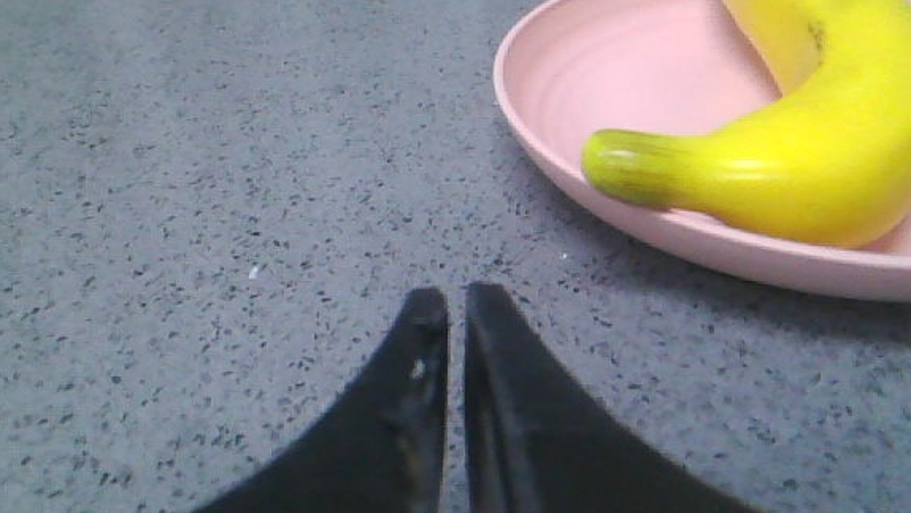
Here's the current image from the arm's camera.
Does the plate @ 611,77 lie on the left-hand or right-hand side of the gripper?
Right.

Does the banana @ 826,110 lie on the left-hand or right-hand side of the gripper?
Right.

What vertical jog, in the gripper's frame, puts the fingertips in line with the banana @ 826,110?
Up: 1.4cm.

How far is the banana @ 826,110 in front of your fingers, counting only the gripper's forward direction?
Around 9.0cm.

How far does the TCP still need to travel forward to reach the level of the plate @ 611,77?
Around 19.4cm.

